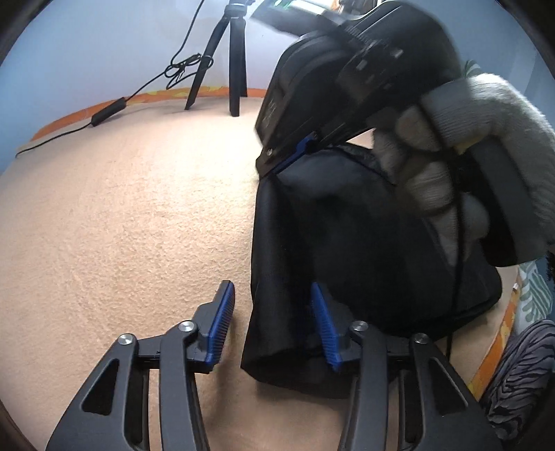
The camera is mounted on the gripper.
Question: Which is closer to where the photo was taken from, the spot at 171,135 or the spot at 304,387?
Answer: spot at 304,387

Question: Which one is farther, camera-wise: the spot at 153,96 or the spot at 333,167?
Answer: spot at 153,96

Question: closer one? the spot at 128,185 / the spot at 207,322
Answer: spot at 207,322

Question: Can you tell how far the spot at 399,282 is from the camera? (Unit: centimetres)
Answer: 14.0

